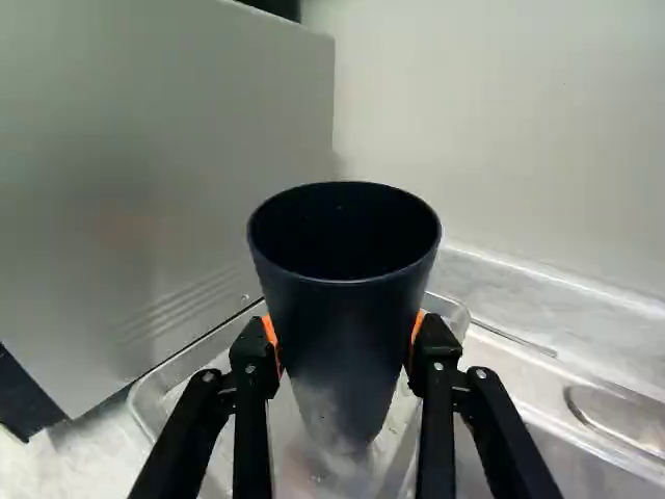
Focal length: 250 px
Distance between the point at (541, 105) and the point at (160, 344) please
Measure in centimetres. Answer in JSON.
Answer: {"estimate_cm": 45.9}
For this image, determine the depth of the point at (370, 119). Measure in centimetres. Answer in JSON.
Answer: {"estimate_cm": 36.8}
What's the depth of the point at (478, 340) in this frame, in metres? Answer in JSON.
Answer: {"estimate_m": 0.327}
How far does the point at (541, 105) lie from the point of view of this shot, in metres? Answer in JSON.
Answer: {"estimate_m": 0.261}
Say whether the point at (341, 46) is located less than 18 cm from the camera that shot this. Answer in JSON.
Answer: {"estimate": false}
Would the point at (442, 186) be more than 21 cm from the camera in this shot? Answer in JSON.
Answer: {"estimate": true}
